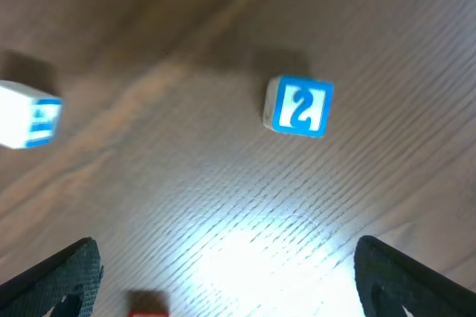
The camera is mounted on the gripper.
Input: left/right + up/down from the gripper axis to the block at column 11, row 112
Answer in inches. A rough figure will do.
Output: 4 inches to the left and 1 inch up.
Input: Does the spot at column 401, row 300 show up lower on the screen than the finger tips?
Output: Yes.
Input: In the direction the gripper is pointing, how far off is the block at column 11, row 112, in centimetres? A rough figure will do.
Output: Approximately 8 centimetres.
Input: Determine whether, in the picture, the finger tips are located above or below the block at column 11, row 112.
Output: The finger tips appear below the block at column 11, row 112 in the picture.
